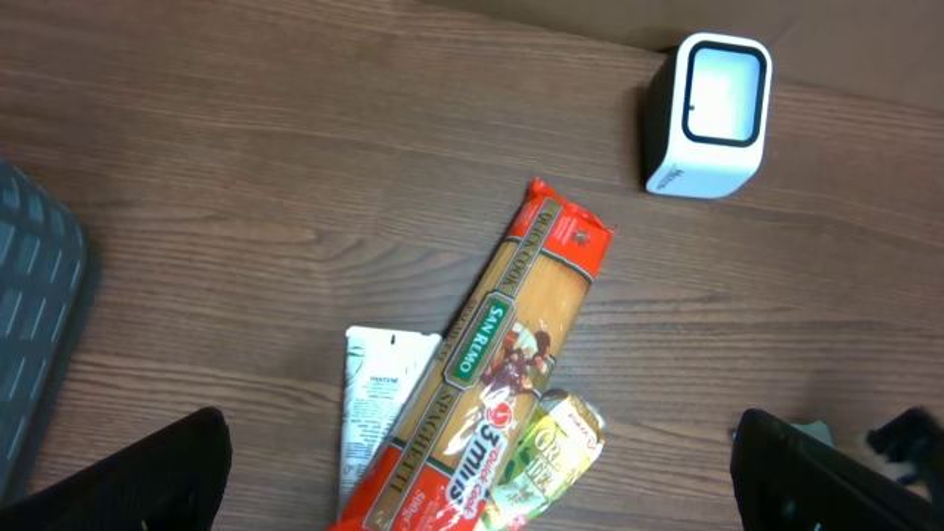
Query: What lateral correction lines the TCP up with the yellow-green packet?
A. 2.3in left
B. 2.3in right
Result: B. 2.3in right
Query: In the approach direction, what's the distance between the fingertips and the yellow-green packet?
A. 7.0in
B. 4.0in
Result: A. 7.0in
